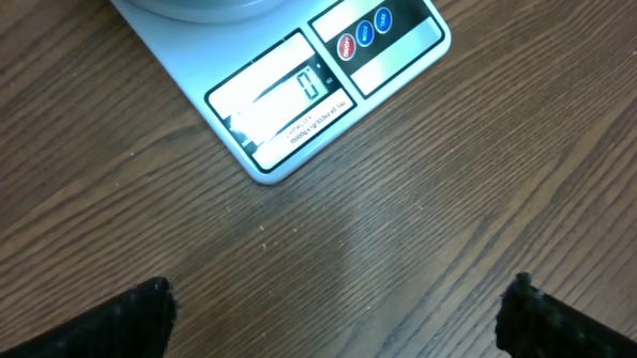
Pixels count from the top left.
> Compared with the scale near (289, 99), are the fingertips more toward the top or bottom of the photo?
The fingertips are closer to the bottom edge than the scale near (289, 99).
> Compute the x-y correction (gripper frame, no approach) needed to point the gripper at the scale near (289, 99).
Go 0.030 m to the left and 0.024 m up.
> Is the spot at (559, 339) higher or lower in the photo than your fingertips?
In the photo, the spot at (559, 339) appears lower than the fingertips.
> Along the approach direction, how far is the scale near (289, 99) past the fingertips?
Approximately 0.125 m.
